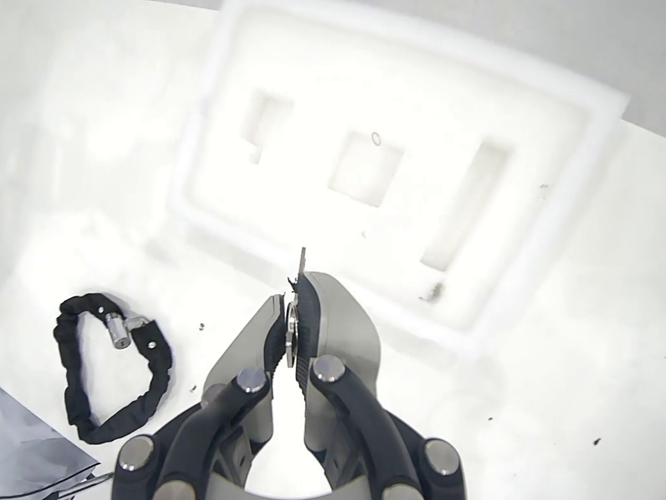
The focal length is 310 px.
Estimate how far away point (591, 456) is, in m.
0.252
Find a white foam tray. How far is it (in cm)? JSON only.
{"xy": [428, 159], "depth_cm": 23.1}
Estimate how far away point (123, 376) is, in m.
0.404
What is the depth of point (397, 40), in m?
0.214
